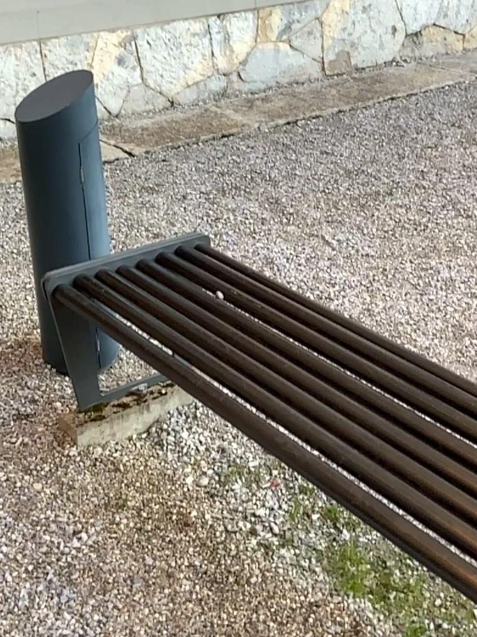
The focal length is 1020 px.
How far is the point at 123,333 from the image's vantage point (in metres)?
2.59

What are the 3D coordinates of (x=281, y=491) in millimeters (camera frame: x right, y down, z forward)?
(116, 457, 2782)

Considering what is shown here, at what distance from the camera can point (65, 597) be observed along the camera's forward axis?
7.99 ft

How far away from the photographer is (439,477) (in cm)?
196

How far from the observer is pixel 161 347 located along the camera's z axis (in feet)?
8.21

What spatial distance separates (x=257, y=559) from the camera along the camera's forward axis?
8.33ft

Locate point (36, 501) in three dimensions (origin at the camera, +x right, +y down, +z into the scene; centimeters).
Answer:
(-53, 47, 276)

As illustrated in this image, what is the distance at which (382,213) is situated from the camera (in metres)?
4.64

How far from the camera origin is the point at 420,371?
2331 mm

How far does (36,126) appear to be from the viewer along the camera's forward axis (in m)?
3.04

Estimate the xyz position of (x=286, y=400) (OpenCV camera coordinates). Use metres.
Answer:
(0.10, 0.18, 2.24)

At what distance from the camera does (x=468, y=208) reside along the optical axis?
4649 millimetres
